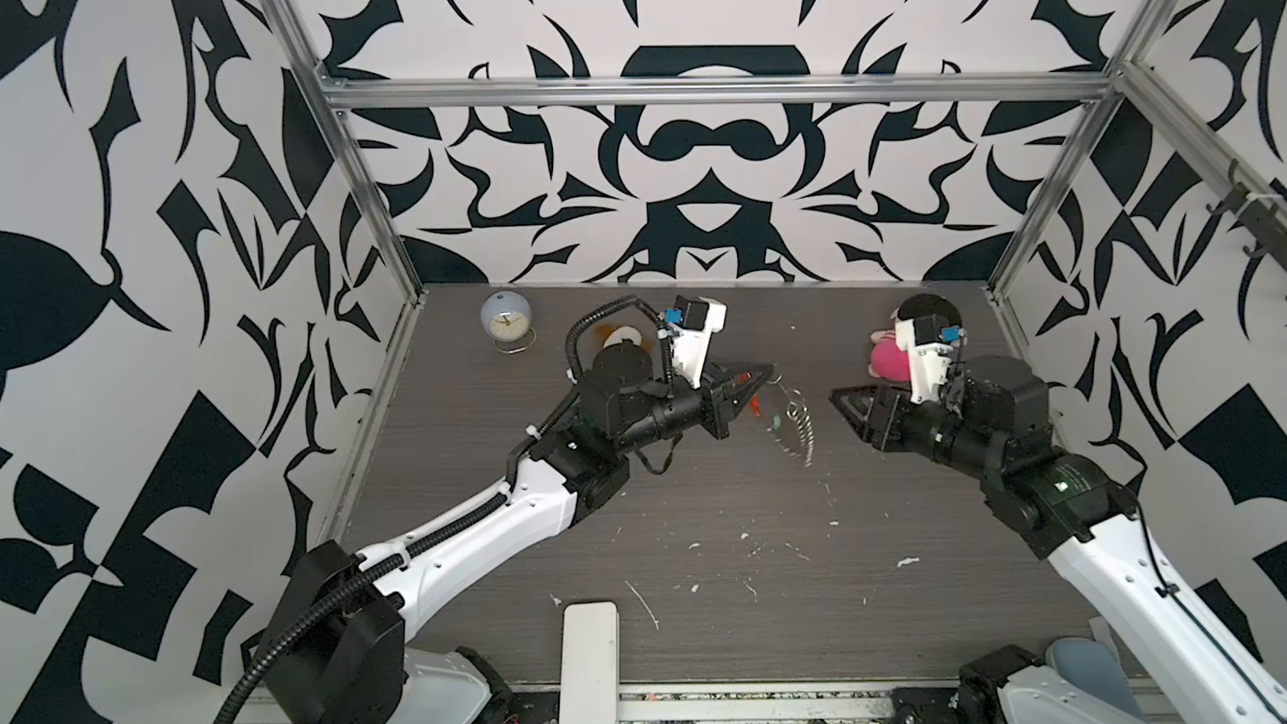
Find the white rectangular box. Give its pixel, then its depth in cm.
(590, 630), 78.1 cm
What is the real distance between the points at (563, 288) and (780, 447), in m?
0.599
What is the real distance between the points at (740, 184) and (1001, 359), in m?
0.661
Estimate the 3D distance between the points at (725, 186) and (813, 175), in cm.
15.9
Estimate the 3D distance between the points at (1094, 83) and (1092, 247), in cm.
25.4
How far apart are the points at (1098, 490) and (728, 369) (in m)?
0.344
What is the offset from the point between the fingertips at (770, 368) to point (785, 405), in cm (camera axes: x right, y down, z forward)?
1.9, 4.3, 0.9
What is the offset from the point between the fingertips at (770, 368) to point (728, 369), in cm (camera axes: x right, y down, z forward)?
-5.2, -0.1, -4.7
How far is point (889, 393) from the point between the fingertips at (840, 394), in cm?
10.4
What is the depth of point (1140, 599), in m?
0.454
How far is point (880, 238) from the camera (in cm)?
121.4
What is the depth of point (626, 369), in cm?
57.8
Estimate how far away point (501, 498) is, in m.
0.523
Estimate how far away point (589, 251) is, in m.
1.227
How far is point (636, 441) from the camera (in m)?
0.634
